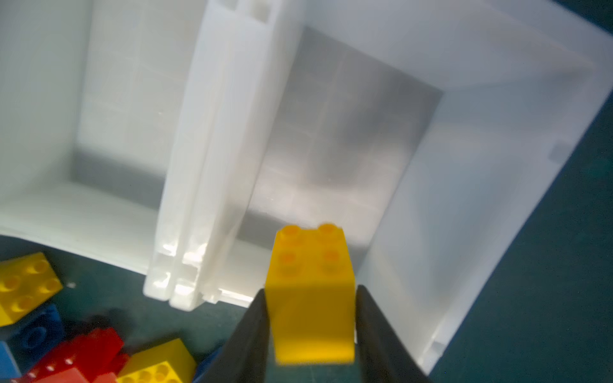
does the tool need to go right to center on the white plastic end bin @ 465,198
[a] Yes
[b] No
a
Determine the axial distance between the fingertips and the white plastic end bin @ 465,198.
[a] 0.4 centimeters
[b] 1.4 centimeters
[c] 2.5 centimeters
[d] 0.8 centimeters
c
